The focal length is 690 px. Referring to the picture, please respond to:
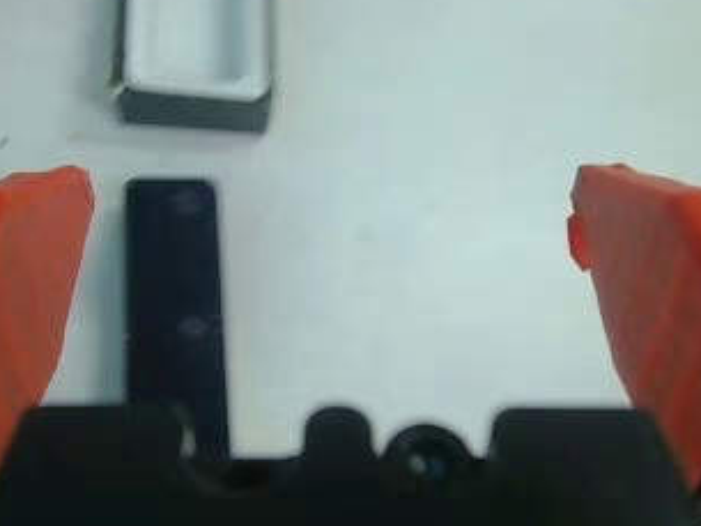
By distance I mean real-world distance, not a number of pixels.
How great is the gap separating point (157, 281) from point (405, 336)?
0.258 feet

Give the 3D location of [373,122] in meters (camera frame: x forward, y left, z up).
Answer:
(0.237, -0.008, 0.049)

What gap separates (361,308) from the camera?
21.7 centimetres

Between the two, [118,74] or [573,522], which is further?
[118,74]

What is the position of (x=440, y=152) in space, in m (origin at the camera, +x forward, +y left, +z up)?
(0.241, -0.031, 0.039)

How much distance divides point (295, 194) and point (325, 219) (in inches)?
0.50

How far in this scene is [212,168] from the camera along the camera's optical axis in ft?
0.71

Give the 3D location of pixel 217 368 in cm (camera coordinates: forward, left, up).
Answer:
(18.3, 3.6, -2.8)

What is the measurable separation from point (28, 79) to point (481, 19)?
6.45 inches

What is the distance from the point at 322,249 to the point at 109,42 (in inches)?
3.84

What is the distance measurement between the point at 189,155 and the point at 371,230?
0.06 meters

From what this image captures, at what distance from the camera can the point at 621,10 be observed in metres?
0.28

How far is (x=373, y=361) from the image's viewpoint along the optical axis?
8.36 inches

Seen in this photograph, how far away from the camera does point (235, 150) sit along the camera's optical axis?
0.22 m

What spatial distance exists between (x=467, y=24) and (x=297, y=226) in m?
0.11

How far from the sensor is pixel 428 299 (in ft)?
0.73

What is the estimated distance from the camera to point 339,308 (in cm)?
21.4

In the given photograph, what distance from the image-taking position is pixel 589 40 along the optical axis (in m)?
0.27

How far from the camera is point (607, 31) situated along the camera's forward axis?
27.8 cm
